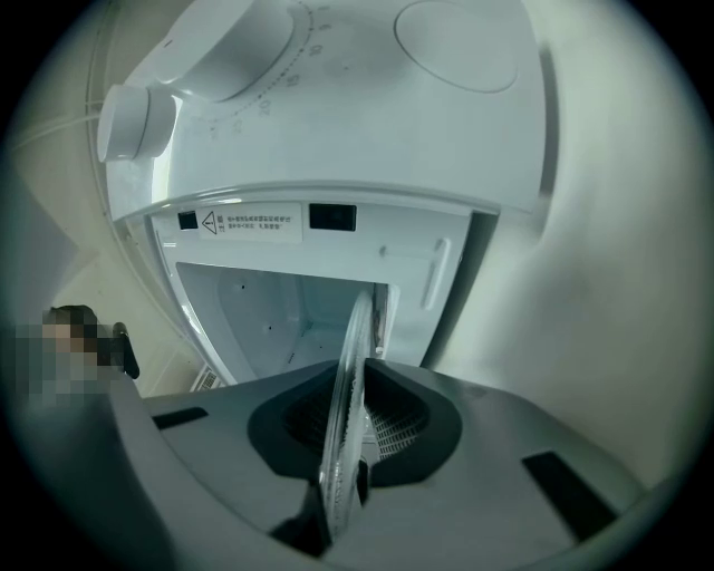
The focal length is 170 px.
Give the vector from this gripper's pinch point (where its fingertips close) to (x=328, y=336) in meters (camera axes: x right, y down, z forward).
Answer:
(-0.075, 0.089, 0.313)

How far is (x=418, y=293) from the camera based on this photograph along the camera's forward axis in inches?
3.53

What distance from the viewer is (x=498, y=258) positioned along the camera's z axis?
0.075 m

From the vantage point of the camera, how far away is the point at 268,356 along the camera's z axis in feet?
0.894

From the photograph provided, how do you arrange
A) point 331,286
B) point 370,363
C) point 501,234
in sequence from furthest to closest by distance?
point 331,286 > point 370,363 > point 501,234

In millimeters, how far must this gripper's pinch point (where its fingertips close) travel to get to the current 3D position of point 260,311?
226

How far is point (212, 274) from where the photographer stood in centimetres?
13.9

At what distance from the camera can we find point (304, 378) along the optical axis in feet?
0.246

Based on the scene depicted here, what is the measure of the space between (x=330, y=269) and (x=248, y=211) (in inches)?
2.10

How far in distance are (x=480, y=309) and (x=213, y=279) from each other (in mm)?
229

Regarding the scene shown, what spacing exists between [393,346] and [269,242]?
101mm

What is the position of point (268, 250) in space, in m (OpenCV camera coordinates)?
(-0.050, -0.017, 0.084)

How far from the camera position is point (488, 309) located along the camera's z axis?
81 mm

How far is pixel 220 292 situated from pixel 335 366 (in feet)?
0.517

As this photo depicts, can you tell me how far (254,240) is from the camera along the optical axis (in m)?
0.082

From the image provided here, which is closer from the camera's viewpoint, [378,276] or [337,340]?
[378,276]

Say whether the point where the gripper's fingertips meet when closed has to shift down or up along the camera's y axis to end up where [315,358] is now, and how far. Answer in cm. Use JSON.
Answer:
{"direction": "down", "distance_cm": 12.5}

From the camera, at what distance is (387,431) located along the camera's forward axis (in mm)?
81

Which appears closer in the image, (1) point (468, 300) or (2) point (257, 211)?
(2) point (257, 211)

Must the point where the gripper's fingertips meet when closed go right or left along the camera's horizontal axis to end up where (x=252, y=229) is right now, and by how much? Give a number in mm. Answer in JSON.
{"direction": "left", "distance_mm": 50}

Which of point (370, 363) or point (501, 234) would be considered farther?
point (370, 363)

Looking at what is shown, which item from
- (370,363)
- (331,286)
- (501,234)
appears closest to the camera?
(501,234)

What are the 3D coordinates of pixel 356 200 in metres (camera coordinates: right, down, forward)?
(-0.002, -0.035, 0.068)

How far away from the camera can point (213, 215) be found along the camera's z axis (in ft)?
0.248

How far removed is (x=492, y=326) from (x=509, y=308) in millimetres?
16

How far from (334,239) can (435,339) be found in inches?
4.82

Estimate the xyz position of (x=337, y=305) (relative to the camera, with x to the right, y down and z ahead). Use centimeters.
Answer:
(-5.4, 5.6, 39.1)
